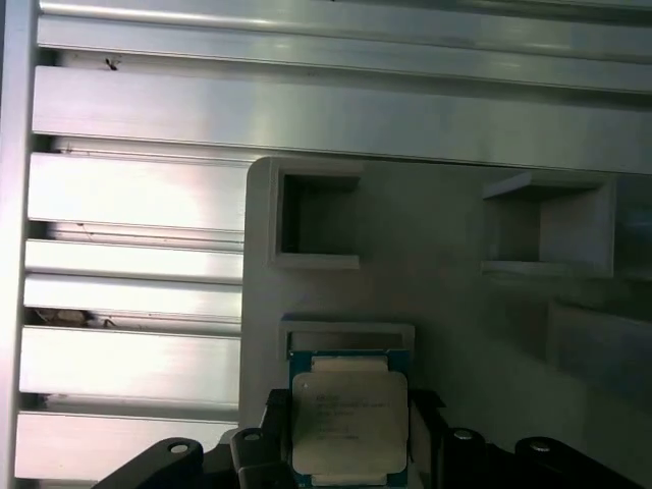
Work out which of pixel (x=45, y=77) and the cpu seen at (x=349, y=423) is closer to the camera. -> cpu seen at (x=349, y=423)
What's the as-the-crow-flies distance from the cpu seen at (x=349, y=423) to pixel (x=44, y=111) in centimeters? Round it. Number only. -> 19
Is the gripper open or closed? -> The gripper is closed around an object.
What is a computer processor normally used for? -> Running a computer's instructions
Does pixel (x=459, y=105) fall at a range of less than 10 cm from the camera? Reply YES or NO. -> NO.
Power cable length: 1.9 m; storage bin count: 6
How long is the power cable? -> The power cable is 1.9 m long.
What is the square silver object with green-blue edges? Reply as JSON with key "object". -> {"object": "computer processor"}
